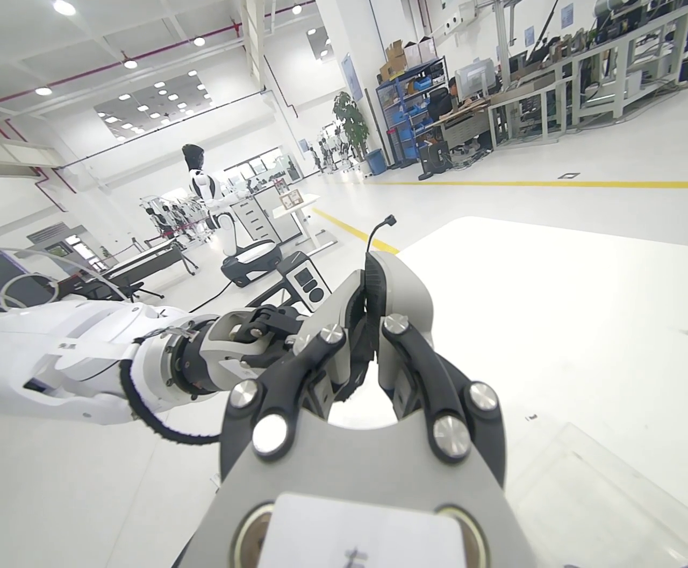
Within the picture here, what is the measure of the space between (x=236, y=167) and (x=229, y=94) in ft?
5.177

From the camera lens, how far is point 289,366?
0.248 feet

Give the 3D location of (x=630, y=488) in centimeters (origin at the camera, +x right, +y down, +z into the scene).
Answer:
(22.2, 18.6, 19.7)

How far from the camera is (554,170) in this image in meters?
2.348

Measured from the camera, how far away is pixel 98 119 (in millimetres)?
4885

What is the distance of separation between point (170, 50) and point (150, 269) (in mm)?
4702

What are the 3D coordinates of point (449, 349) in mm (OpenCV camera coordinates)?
(132, 131, 375)

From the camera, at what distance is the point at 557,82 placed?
2.850m

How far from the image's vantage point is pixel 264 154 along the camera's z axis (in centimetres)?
574.9

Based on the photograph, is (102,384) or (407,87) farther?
(407,87)

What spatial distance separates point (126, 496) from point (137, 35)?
268.81 inches

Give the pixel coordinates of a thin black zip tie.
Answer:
(390, 220)

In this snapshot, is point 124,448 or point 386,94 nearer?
point 124,448

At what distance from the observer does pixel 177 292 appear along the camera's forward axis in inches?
139.91

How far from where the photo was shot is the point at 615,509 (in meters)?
0.191

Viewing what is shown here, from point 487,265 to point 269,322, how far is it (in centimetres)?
47.6

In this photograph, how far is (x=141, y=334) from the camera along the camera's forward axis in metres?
0.207

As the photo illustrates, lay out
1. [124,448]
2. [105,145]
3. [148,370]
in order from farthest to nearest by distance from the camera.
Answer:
[105,145], [124,448], [148,370]
